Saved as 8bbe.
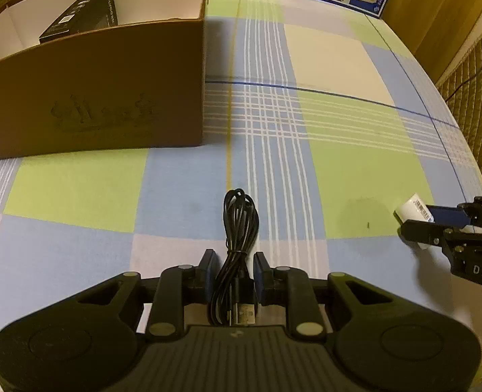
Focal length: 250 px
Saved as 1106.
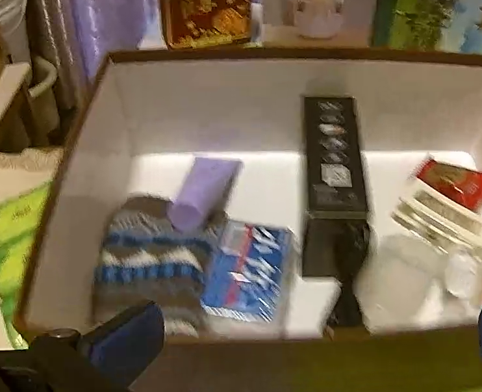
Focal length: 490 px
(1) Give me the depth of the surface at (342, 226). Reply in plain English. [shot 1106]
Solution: The surface at (342, 226) sits about 313 millimetres away.
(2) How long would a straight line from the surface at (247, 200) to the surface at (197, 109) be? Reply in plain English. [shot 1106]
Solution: It's about 91 millimetres.
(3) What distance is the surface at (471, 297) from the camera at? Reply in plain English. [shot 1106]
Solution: I'd say 314 millimetres.
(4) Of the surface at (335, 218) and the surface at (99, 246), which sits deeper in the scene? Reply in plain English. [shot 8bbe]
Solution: Probably the surface at (335, 218).
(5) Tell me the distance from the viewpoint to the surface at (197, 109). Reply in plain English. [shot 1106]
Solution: I'd estimate 419 millimetres.
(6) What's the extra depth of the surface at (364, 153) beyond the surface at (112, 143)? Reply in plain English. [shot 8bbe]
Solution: It's 39 millimetres farther away.
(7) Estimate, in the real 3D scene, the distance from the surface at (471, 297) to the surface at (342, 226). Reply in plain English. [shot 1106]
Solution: Best guess: 111 millimetres.
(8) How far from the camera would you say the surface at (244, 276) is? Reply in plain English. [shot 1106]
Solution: Looks like 335 millimetres.
